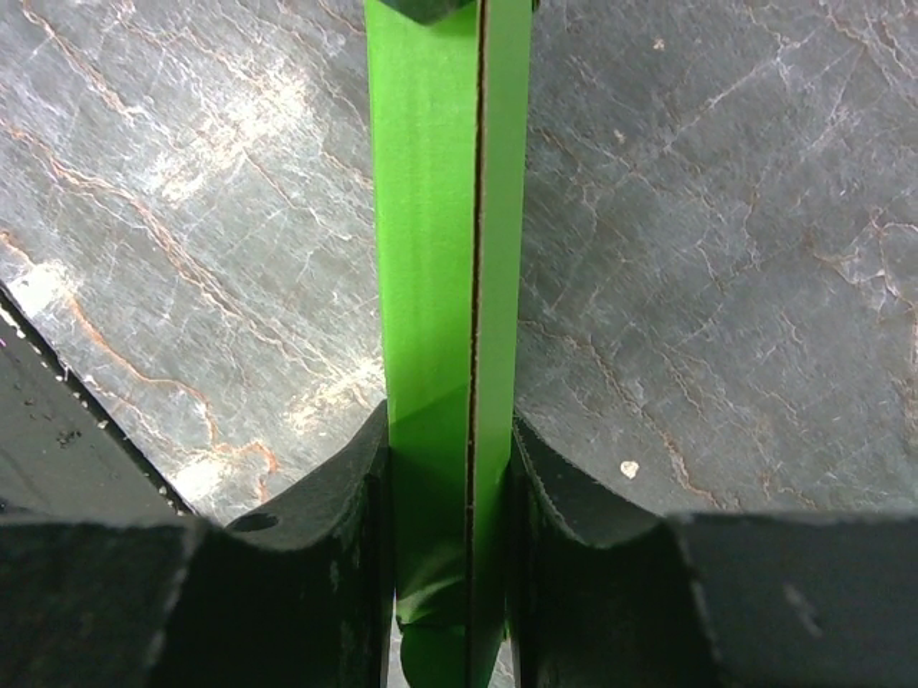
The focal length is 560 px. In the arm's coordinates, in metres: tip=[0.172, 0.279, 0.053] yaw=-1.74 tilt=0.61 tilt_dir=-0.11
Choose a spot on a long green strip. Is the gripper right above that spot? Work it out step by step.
Long green strip: pixel (448, 179)
Spot straight below the gripper: (448, 413)
Error right in the image ≈ 0.003 m
Error up in the image ≈ 0.059 m
Image right, in the arm's axes = (cos(yaw), sin(yaw)) = (cos(-1.74), sin(-1.74)) = (-0.168, -0.986)
Image up, in the arm's axes = (-sin(yaw), cos(yaw)) = (0.986, -0.168)
Move = error right × image right + error up × image up = 0.003 × (-0.168, -0.986) + 0.059 × (0.986, -0.168) = (0.058, -0.013) m
New position = tip + move = (0.172, 0.279) + (0.058, -0.013) = (0.230, 0.266) m
Distance to move = √(0.058² + (-0.013)²) = 0.059 m
Lined up (within 0.02 m)? 0.059 ≥ 0.02, so no
